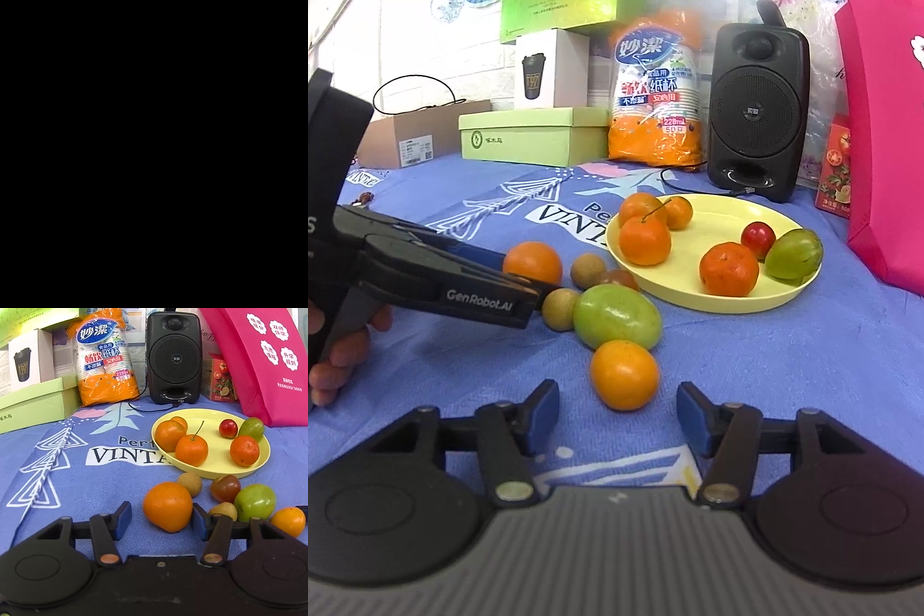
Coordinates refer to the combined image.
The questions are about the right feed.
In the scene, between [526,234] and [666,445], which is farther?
[526,234]

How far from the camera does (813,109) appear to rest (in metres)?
0.413

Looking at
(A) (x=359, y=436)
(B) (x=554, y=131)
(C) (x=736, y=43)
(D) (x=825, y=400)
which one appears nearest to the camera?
(A) (x=359, y=436)

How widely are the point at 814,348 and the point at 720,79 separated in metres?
0.356

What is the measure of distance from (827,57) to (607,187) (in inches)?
15.59

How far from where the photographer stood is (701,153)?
19.28 inches

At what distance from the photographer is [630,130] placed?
0.483 meters

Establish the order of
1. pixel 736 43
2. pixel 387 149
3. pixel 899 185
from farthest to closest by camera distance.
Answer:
1. pixel 387 149
2. pixel 736 43
3. pixel 899 185

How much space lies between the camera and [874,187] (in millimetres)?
233

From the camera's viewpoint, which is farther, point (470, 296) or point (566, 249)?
point (566, 249)

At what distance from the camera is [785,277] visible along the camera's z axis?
9.86 inches

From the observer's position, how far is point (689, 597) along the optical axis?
0.113ft

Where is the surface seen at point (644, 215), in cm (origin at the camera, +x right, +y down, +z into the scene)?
(2.5, -7.8, 29.1)

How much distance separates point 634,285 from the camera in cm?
21.8

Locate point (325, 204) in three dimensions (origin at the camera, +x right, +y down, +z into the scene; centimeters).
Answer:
(-10.4, -3.7, 9.0)

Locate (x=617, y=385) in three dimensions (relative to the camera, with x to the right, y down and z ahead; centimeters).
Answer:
(0.1, 3.4, 15.0)

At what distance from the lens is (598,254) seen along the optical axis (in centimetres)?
29.4

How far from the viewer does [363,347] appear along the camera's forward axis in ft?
0.494

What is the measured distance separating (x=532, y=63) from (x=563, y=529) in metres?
0.646

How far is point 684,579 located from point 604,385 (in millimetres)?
116

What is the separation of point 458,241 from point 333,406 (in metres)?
0.137

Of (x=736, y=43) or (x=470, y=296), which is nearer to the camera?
(x=470, y=296)

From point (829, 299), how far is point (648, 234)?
15.1 cm
